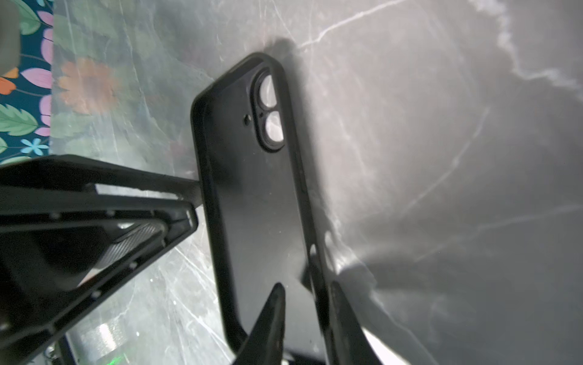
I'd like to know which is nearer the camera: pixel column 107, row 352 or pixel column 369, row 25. Pixel column 369, row 25.
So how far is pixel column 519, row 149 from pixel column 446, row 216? Approximately 2.8 centimetres.
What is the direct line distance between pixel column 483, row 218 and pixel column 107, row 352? Approximately 38.7 centimetres.
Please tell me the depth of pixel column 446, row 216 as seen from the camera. Approximately 7.3 centimetres.
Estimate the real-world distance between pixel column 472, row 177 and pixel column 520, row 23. Approximately 4.5 centimetres.
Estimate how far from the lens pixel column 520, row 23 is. Approximately 6.2 centimetres.
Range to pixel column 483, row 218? Approximately 6.8 centimetres.
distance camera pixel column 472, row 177 Approximately 6.9 centimetres.
